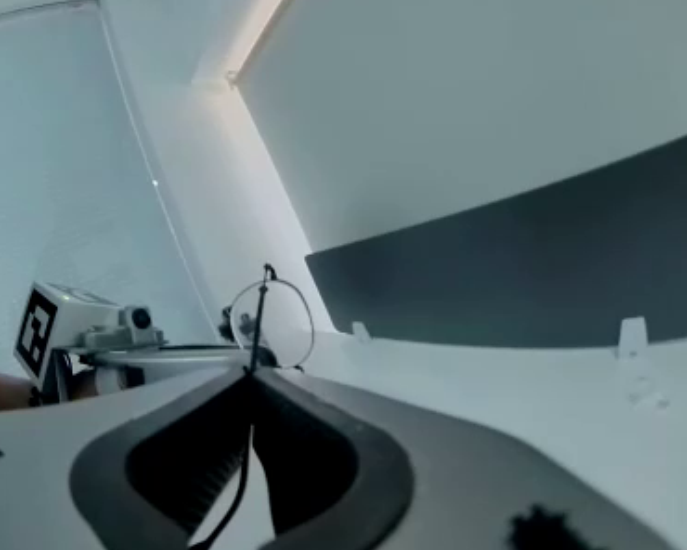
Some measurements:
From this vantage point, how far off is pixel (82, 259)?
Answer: About 58.6 centimetres.
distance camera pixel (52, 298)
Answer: Pixel (52, 298) sits about 12.2 centimetres away.
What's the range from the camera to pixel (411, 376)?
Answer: 54.6 centimetres or so.
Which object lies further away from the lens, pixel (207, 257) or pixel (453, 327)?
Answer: It would be pixel (207, 257).
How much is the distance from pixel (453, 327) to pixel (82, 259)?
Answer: About 96.5 centimetres apart.
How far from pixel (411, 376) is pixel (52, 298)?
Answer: Roughly 55.5 centimetres.
